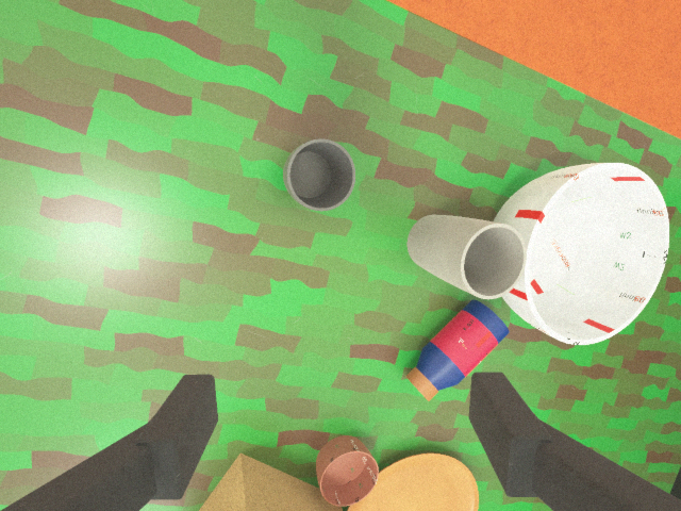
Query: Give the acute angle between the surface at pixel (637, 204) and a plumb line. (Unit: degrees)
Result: 5
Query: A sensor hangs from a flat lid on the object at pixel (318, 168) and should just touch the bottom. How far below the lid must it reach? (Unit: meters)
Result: 0.042
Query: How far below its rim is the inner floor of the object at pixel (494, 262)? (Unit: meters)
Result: 0.088
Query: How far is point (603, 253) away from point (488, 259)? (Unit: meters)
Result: 0.161
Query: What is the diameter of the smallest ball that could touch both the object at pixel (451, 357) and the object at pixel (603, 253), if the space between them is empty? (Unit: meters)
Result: 0.014
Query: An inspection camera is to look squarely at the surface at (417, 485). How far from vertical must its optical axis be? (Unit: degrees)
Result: 0
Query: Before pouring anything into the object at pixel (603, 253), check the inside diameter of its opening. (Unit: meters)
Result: 0.148
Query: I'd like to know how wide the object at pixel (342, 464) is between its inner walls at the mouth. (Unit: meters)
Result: 0.054
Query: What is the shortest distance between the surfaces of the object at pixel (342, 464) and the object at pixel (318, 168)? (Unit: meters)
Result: 0.222
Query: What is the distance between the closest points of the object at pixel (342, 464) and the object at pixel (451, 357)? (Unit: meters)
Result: 0.073
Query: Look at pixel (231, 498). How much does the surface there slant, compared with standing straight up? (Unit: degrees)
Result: 0
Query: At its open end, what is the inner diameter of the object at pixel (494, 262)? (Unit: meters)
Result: 0.051
